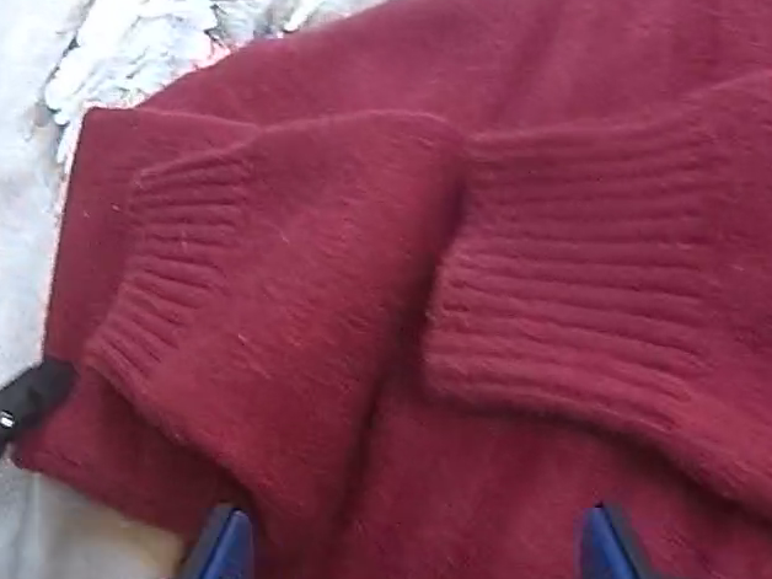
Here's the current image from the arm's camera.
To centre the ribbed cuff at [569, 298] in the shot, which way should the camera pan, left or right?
right
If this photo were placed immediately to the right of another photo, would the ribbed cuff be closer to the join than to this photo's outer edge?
no
